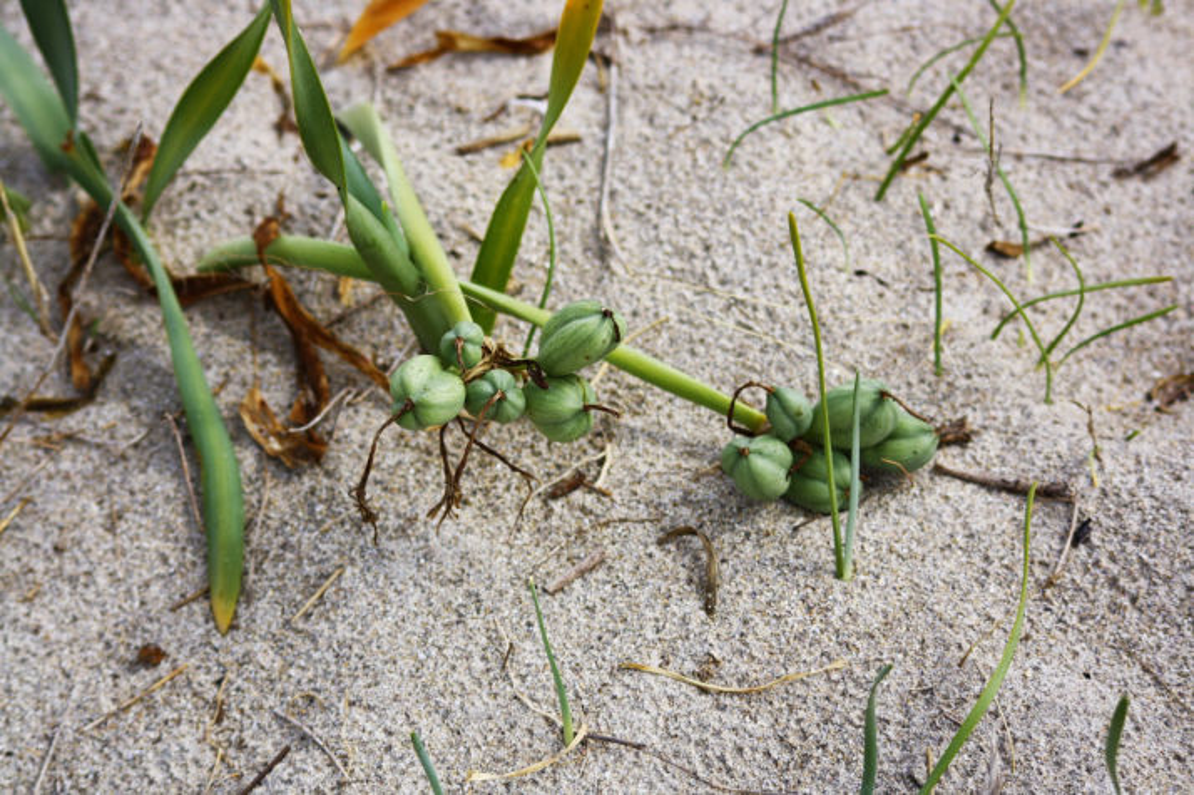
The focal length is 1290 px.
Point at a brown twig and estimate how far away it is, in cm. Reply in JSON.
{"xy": [1009, 484], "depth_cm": 38.6}
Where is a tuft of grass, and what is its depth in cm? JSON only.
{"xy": [825, 407], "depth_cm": 34.9}
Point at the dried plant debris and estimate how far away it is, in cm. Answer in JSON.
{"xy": [479, 46], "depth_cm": 52.2}
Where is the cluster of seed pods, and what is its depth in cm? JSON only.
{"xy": [510, 375], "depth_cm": 35.1}
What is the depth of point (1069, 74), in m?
0.525
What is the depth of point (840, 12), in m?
0.541
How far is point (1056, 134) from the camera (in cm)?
50.0
